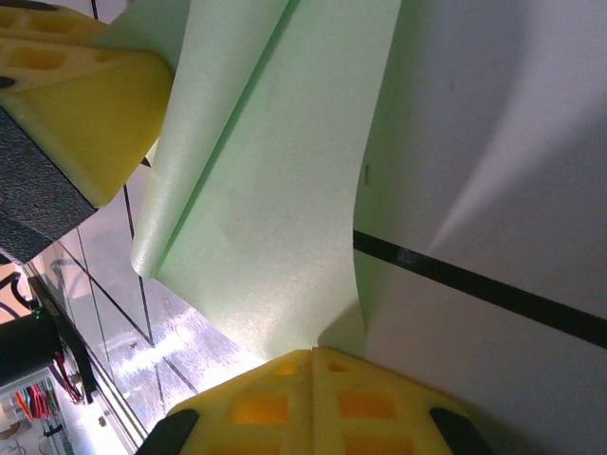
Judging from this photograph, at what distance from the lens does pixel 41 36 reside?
0.093m

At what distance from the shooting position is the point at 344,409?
0.070 m

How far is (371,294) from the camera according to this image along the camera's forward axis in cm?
7.6

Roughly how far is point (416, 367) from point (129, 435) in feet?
1.054

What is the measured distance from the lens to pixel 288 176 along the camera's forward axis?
0.082 meters

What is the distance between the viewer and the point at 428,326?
0.068 meters

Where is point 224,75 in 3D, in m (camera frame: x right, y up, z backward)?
(-0.016, 0.031, -0.074)

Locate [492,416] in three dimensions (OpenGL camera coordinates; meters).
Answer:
(0.032, -0.032, -0.063)

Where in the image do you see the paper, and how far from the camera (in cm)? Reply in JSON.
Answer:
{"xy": [276, 190], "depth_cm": 8.6}

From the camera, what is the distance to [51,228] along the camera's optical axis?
9.8 centimetres

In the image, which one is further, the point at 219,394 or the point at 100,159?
the point at 100,159

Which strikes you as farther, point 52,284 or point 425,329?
point 52,284

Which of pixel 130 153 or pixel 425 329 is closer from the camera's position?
pixel 425 329

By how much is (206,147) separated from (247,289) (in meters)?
0.041

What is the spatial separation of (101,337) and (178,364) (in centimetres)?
14.9

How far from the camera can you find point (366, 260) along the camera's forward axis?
0.074 meters

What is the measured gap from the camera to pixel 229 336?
4.79 inches

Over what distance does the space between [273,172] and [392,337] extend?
4.4cm
